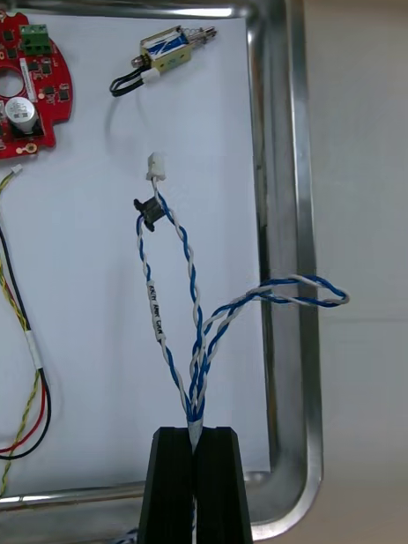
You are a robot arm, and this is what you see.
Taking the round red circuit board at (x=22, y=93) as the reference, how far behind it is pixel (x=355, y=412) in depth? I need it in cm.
Approximately 3.3 cm.
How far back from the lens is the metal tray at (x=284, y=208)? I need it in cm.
Approximately 21.3 cm.
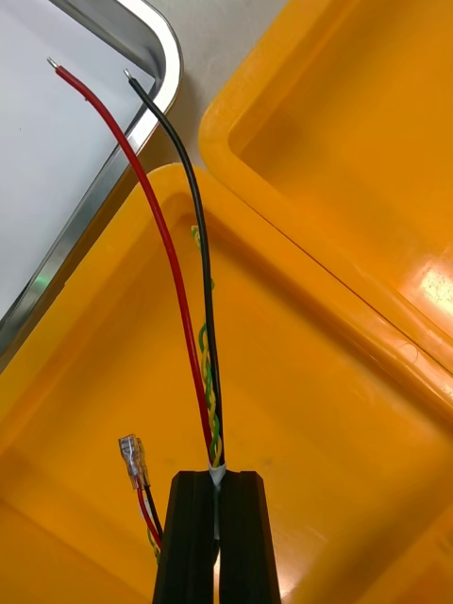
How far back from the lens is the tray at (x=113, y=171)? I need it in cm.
Approximately 23.8 cm.
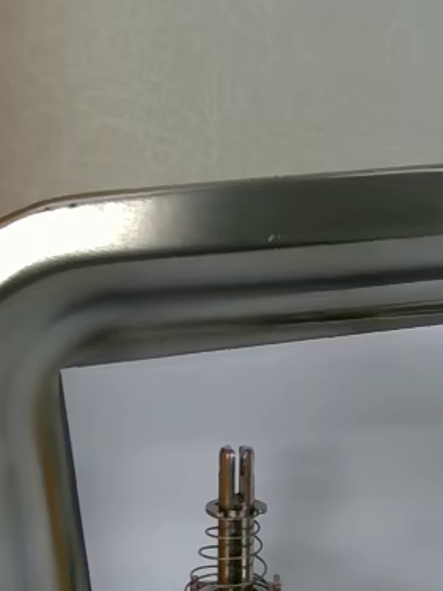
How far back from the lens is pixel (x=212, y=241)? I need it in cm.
Approximately 10.2 cm.
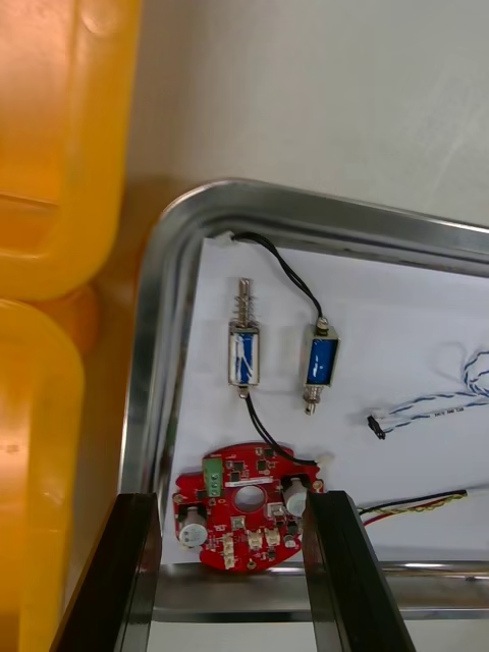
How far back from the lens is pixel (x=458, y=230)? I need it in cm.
Approximately 17.0 cm.
